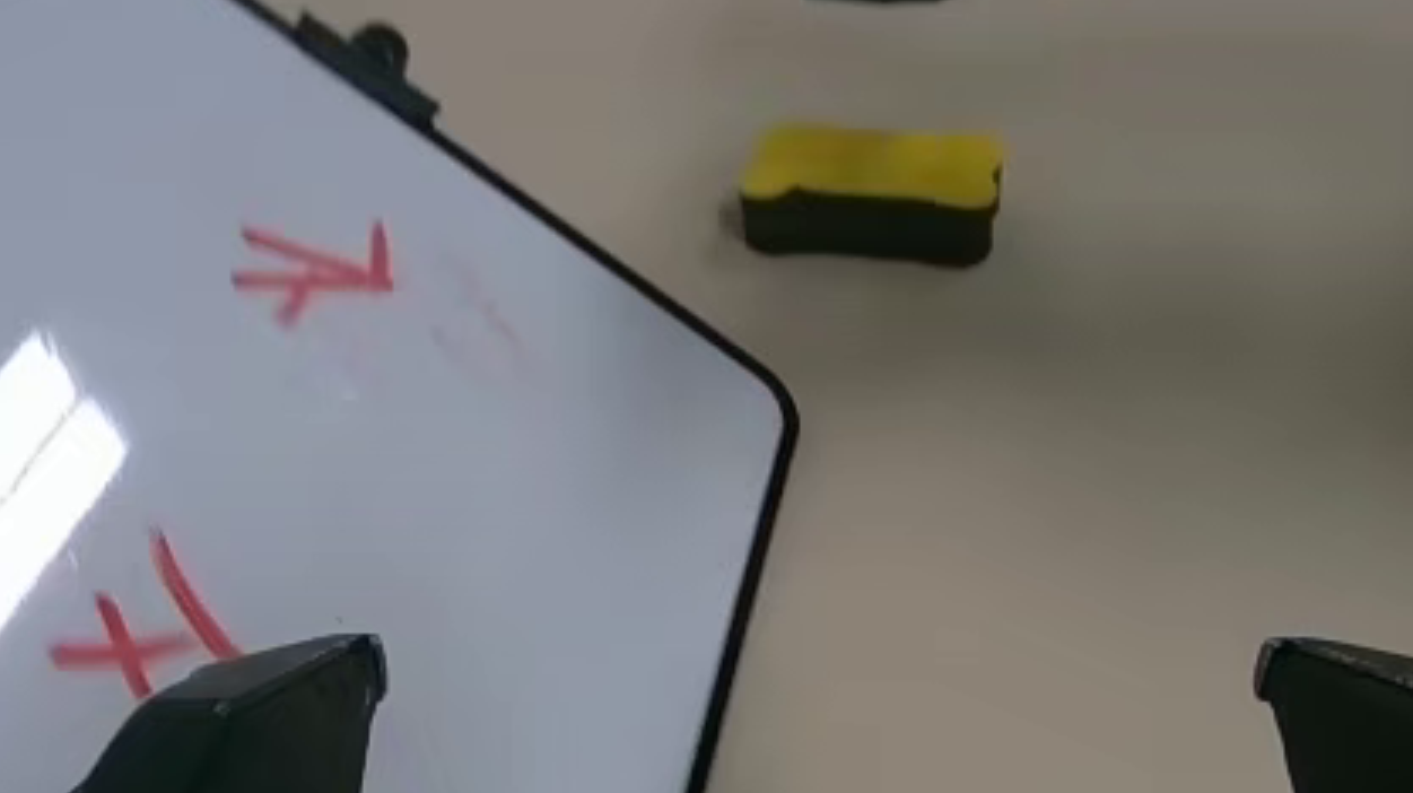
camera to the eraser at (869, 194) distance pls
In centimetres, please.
33.9 centimetres
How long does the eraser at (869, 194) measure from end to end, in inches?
2.6 inches
